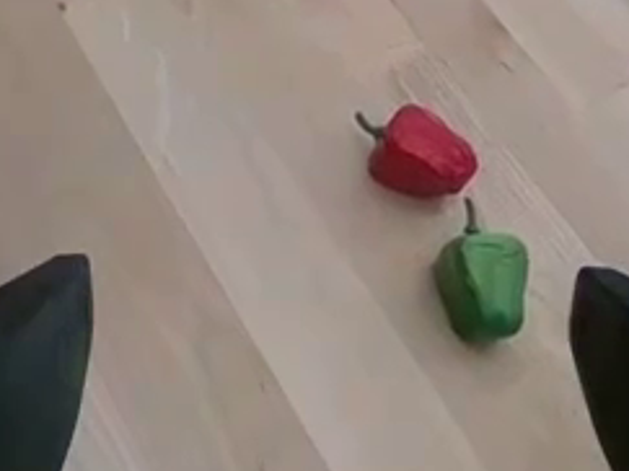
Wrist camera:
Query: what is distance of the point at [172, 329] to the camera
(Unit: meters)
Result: The depth is 0.264 meters.
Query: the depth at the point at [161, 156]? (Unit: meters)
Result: Estimated at 0.294 meters.
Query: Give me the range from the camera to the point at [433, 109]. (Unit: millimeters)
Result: I'd say 345 millimeters.
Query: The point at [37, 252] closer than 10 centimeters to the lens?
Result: No
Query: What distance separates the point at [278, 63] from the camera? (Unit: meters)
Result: 0.332 meters or so.
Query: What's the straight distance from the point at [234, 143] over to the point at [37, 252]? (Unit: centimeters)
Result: About 8.3 centimeters apart.
